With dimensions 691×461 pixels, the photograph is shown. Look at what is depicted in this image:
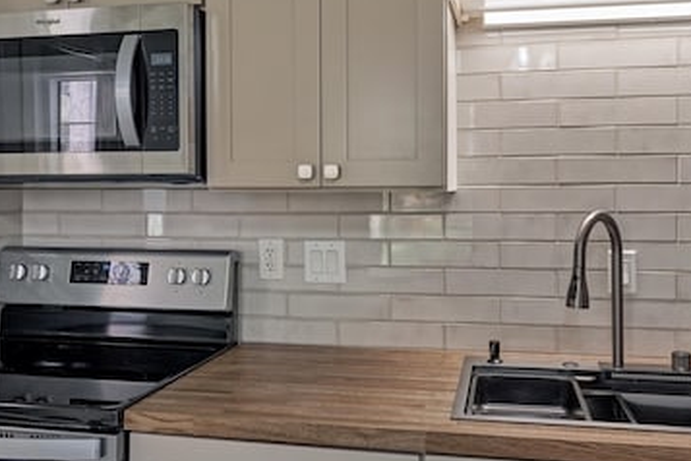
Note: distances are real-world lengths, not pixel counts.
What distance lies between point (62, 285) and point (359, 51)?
116 cm

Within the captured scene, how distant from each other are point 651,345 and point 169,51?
4.65 ft

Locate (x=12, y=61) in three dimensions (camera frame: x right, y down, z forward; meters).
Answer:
(-0.84, -0.43, 1.90)

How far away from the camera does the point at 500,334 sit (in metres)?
1.98

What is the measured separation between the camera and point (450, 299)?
2.01 metres

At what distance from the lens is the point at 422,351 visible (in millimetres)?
2015

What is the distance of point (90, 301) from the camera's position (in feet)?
7.22

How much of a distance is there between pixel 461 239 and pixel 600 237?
36 cm

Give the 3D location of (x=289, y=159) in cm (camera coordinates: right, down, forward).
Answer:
(-13, -17, 178)

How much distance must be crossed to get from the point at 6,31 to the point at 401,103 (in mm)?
1025

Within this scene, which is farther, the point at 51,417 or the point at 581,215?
the point at 581,215

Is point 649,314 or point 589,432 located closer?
point 589,432

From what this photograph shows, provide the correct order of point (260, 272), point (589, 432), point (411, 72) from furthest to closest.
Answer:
point (260, 272) > point (411, 72) > point (589, 432)

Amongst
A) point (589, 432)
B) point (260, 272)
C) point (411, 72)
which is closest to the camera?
point (589, 432)

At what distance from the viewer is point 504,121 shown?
76.7 inches

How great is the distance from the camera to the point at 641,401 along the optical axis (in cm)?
170

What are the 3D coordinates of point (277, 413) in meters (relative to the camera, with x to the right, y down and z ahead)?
(-0.13, 0.36, 1.50)

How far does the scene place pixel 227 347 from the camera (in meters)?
2.10

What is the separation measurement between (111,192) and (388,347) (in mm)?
956

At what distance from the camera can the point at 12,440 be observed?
1.54 metres

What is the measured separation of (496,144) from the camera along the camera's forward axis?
1.96m

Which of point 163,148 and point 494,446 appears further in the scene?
point 163,148

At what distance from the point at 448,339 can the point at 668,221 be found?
655 millimetres
